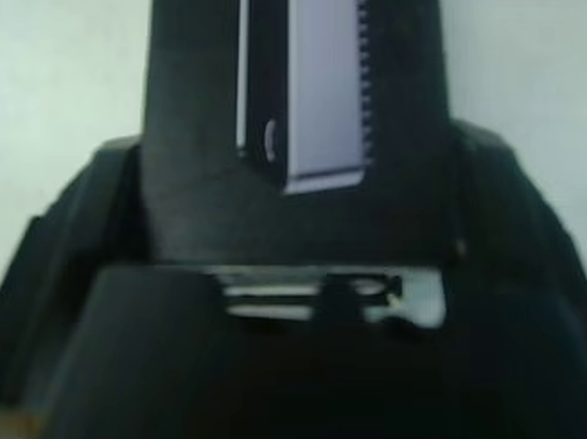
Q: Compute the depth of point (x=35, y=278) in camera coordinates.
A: approximately 2.9 inches
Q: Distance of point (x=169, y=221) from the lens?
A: approximately 3.6 inches
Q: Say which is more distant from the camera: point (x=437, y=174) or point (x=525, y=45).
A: point (x=525, y=45)
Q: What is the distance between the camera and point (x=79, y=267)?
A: approximately 3.0 inches
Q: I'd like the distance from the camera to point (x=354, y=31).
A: approximately 3.8 inches
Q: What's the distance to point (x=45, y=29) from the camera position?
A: approximately 5.1 inches
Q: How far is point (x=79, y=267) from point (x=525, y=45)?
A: approximately 4.9 inches
